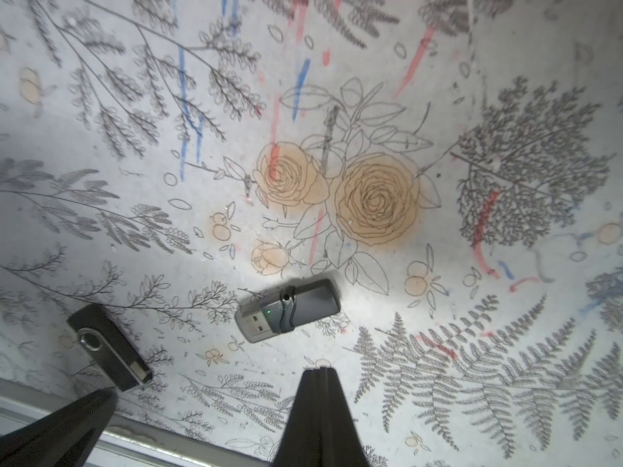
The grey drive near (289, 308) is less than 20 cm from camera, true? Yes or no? yes
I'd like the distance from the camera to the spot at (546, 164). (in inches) about 4.1 in
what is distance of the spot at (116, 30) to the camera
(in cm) about 10.9 cm
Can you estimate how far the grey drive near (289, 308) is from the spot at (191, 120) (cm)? about 9.2 cm
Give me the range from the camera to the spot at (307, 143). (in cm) about 11.3 cm
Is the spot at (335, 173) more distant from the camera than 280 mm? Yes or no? no
